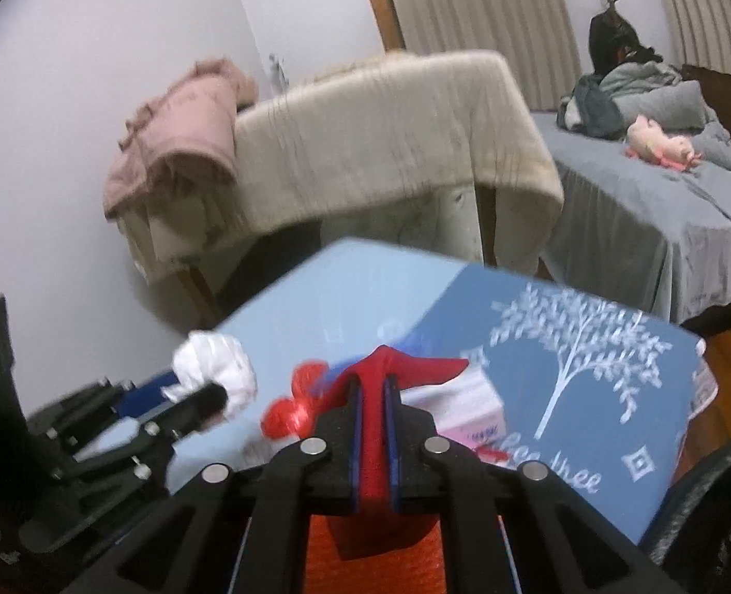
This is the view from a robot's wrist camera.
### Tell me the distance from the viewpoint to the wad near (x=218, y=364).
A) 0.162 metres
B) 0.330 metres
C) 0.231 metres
A) 0.162 metres

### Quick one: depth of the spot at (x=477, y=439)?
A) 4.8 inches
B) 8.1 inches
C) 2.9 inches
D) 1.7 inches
B) 8.1 inches

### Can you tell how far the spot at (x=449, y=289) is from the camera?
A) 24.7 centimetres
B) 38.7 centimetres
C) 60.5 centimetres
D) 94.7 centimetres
B) 38.7 centimetres

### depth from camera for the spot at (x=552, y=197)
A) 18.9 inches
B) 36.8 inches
A) 18.9 inches

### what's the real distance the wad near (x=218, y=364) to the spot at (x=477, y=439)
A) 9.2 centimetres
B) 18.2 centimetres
B) 18.2 centimetres

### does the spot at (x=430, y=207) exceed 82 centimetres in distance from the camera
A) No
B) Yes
B) Yes

